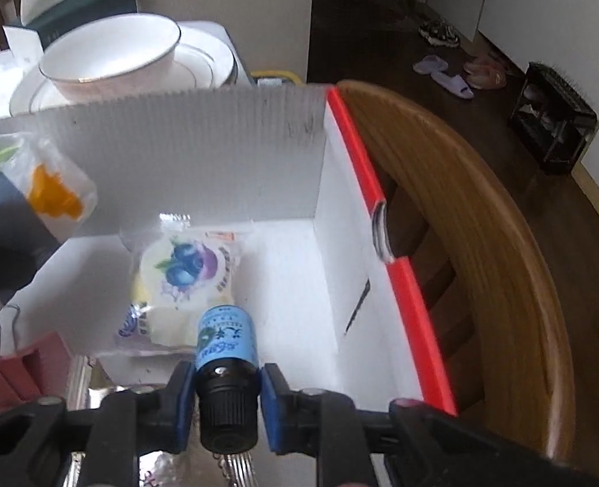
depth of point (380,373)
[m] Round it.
About 0.17 m.
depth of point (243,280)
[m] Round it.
About 0.27 m.
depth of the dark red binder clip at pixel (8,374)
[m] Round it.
About 0.18 m.
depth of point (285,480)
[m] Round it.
About 0.19 m.
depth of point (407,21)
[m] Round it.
About 2.41 m.
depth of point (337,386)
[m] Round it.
About 0.23 m.
